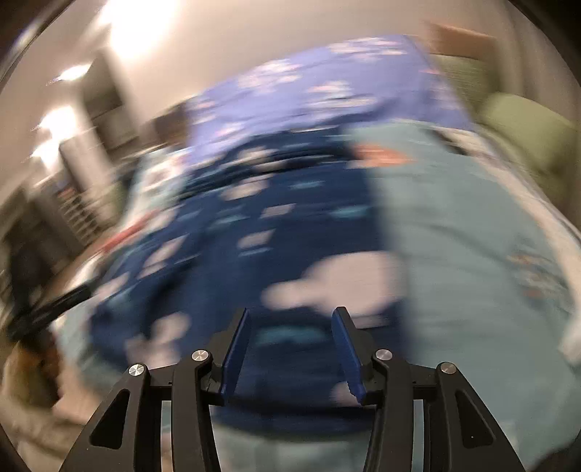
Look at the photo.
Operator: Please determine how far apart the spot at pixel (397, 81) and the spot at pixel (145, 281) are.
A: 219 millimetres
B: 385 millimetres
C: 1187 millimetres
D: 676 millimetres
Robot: C: 1187 millimetres
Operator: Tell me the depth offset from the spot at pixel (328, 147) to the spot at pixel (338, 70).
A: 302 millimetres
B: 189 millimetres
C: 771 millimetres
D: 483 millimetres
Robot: D: 483 millimetres
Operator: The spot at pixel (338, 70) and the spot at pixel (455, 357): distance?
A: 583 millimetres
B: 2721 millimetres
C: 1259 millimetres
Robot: C: 1259 millimetres
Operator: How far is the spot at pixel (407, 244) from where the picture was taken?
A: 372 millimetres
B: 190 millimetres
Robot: B: 190 millimetres
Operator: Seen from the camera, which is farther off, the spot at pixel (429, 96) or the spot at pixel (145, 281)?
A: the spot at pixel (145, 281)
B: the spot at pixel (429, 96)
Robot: B: the spot at pixel (429, 96)
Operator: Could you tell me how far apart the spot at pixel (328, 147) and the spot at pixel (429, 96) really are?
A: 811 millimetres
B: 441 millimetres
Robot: A: 811 millimetres
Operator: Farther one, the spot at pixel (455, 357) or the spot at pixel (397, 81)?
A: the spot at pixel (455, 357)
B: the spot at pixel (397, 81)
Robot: B: the spot at pixel (397, 81)
